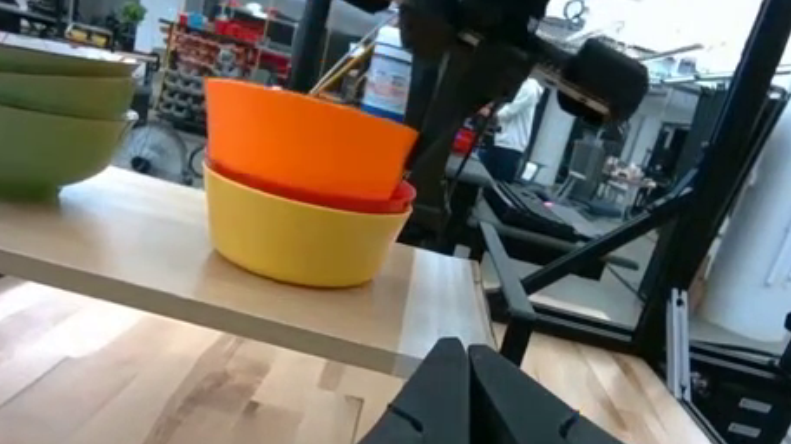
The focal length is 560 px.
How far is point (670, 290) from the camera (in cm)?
99.5
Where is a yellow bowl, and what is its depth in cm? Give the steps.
Position in the image: (302, 236)
Opposite edges: (207, 217), (387, 252)
Apparent size = sqrt((387 - 207)^2 + (252 - 217)^2) = 183 px
Physical size: about 9.6 cm
Depth = focal length * physical size / apparent size = 560 * 9.6 / 183 = 29.4 cm
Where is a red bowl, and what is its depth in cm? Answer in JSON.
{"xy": [392, 203], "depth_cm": 29.9}
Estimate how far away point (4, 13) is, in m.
3.322
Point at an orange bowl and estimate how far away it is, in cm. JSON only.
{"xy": [309, 134], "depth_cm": 26.0}
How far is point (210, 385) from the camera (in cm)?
42.9
